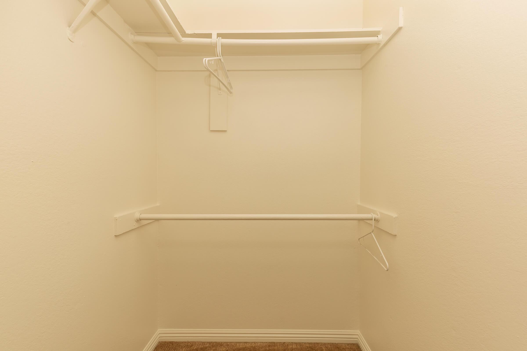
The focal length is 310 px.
How far is it from the white closet rod located at (258, 40) over to the lower hanging rod located at (255, 216)? Measure in m. Answer in a sentence. -> Going straight from the white closet rod located at (258, 40) to the lower hanging rod located at (255, 216) covers 1.02 m.
How far does the white closet rod located at (258, 40) lie from the point of view of this shot? Measure in m. Answer in a sentence. -> The white closet rod located at (258, 40) sits 1.79 m from the camera.
The lower hanging rod located at (255, 216): how long? Measure in m. Answer in a sentence. -> In the real world, the longest dimension of the lower hanging rod located at (255, 216) is about 1.41 m.
Before I go further, how long is the shelf support bracket located at (385, 38)? Measure in m. Answer in a sentence. -> A ruler laid along the shelf support bracket located at (385, 38) would read about 0.39 m.
